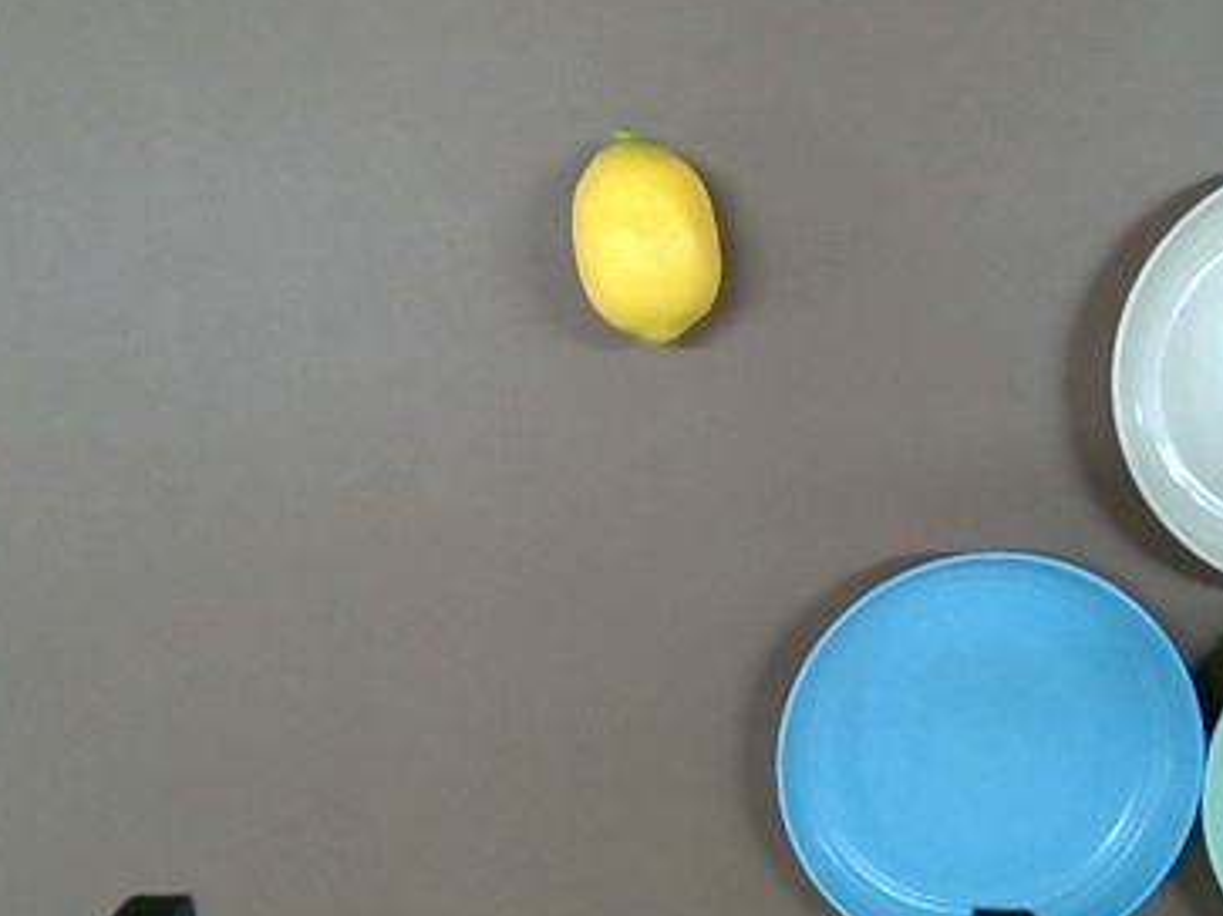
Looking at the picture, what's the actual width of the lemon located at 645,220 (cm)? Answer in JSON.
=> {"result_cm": 5.9}
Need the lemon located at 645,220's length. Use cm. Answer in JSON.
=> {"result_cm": 8.4}
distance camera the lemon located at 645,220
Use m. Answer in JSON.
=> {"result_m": 0.539}
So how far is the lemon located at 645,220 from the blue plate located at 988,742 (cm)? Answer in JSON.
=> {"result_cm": 29.1}
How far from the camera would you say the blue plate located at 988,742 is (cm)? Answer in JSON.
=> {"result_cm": 61.4}
